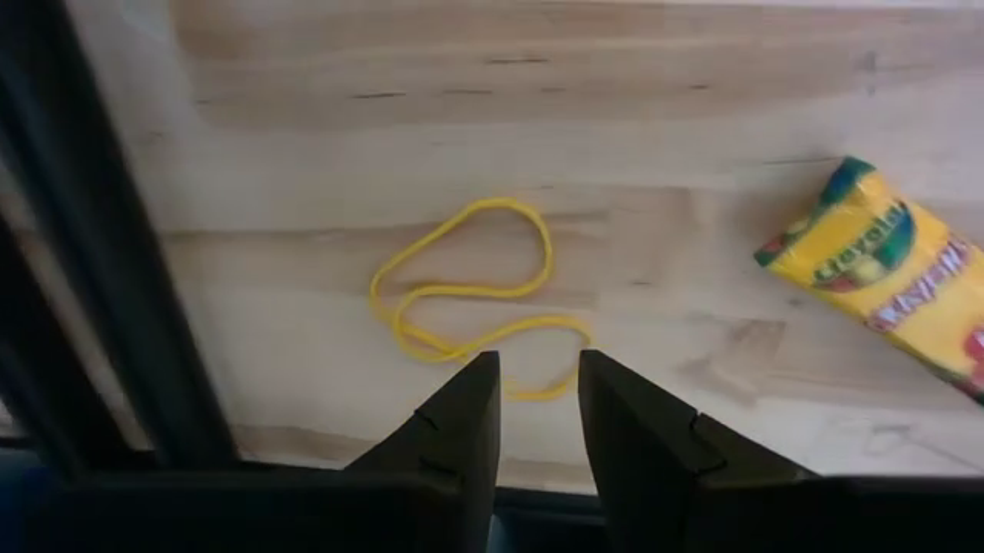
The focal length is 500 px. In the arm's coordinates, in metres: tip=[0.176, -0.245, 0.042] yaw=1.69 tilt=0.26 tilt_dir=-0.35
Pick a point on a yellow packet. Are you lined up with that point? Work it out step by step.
Yellow packet: pixel (901, 277)
Going straight down, the gripper lands at: (550, 246)
Error right in the picture ≈ 0.090 m
Error up in the picture ≈ 0.007 m (measured parallel to the ground, though from here the point appears below the landing spot)
Picture right, in the arm's axes = (cos(yaw), sin(yaw)) = (cos(1.69), sin(1.69)) = (-0.119, 0.993)
Picture up, in the arm's axes = (-sin(yaw), cos(yaw)) = (-0.993, -0.119)
Move = error right * picture right + error up * picture up = 0.090 * (-0.119, 0.993) + 0.007 * (-0.993, -0.119) = (-0.018, 0.089) m
Goal = tip + move = (0.176, -0.245) + (-0.018, 0.089) = (0.158, -0.156) m
Length of the move = sqrt((-0.018)^2 + 0.089^2) = 0.091 m
Lined up (within 0.02 m)? 0.091 >= 0.02, so no
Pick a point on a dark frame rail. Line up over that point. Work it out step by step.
Dark frame rail: pixel (106, 263)
Going straight down, the gripper lands at: (550, 246)
Error right in the picture ≈ -0.143 m
Error up in the picture ≈ -0.005 m
Picture right, in the arm's axes = (cos(yaw), sin(yaw)) = (cos(1.69), sin(1.69)) = (-0.119, 0.993)
Picture up, in the arm's axes = (-sin(yaw), cos(yaw)) = (-0.993, -0.119)
Move = error right * picture right + error up * picture up = -0.143 * (-0.119, 0.993) + (-0.005) * (-0.993, -0.119) = (0.022, -0.141) m
Goal = tip + move = (0.176, -0.245) + (0.022, -0.141) = (0.198, -0.386) m
Length of the move = sqrt(0.022^2 + (-0.141)^2) = 0.143 m
Lined up already (within 0.02 m)? 0.143 >= 0.02, so no
